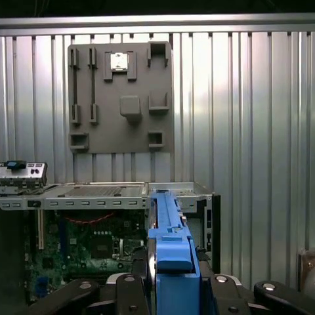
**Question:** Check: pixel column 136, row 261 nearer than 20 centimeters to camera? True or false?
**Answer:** true

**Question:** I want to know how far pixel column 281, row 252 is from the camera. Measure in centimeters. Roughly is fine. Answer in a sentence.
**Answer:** Pixel column 281, row 252 is at a depth of 54 centimeters.

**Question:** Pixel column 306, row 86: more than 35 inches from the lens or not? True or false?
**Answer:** false

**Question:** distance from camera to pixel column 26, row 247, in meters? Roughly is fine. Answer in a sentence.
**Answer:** From the viewpoint of this photo, pixel column 26, row 247 is 0.51 meters away.

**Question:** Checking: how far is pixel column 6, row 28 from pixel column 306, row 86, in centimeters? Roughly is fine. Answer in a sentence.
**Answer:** Measured in 3D, the distance from pixel column 6, row 28 to pixel column 306, row 86 is 62 centimeters.

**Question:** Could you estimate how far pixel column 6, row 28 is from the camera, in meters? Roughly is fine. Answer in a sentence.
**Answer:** The z-distance from the camera to pixel column 6, row 28 is 0.52 meters.

